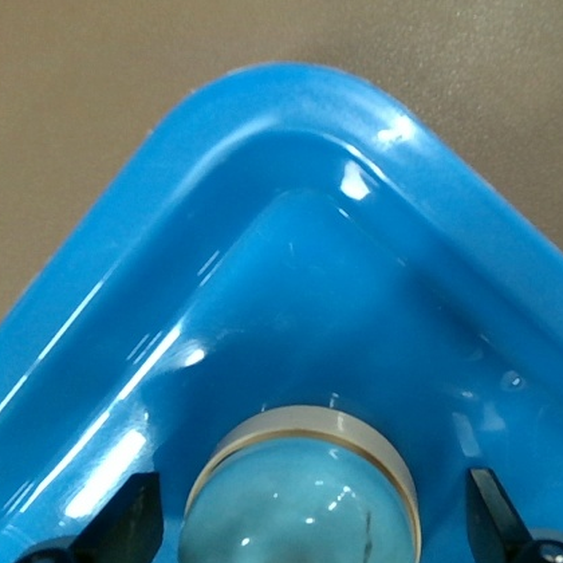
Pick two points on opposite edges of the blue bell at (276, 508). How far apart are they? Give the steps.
Actual span ≈ 5.8 cm
Edges: (185, 508), (417, 508)
Span in the image = 417 − 185 = 232 px
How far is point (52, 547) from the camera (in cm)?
11.0
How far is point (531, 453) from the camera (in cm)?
14.4
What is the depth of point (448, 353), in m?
0.140
